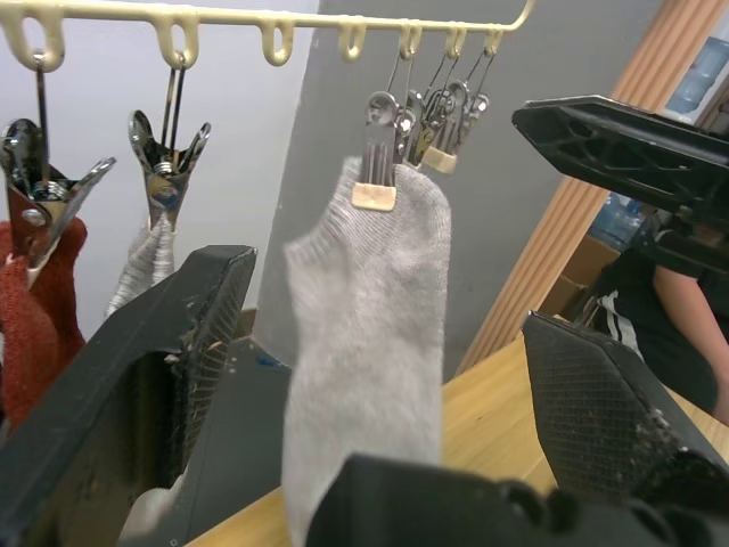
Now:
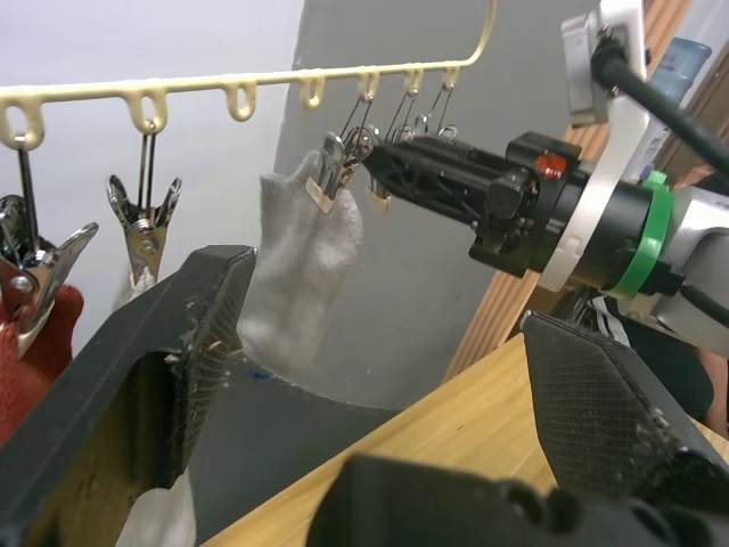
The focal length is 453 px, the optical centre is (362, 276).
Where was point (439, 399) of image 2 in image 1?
[454, 387]
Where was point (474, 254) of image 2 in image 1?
moved
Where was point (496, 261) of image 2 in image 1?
moved
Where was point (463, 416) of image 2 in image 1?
[478, 405]
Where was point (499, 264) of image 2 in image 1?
moved
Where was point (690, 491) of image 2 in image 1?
on the gripper
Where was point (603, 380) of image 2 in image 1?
on the gripper
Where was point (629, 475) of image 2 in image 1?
on the gripper
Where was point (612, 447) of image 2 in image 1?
on the gripper
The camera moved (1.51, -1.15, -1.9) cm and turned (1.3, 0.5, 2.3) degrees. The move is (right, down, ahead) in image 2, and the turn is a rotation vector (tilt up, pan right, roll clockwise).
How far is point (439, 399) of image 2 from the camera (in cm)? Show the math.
In image 1: (454, 387)
Lens distortion: small
Corrected for the turn = (454, 387) rotated by (-1.3, -0.5, -2.3) degrees = (455, 394)
Parallax in x = 455 - 439 = 16 px
Pixels from centre = 455 - 362 = 93 px
Depth = (focal length × move right - pixels from centre × move ahead) / parallax = (453 × 1.51 - 93 × (-1.9)) / 16 = (684.03 - (-176.7)) / 16 = 860.73 / 16 = 53.8 cm
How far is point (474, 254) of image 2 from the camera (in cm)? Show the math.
In image 1: it moved, so can't triangulate
Depth ≈ 19.5 cm
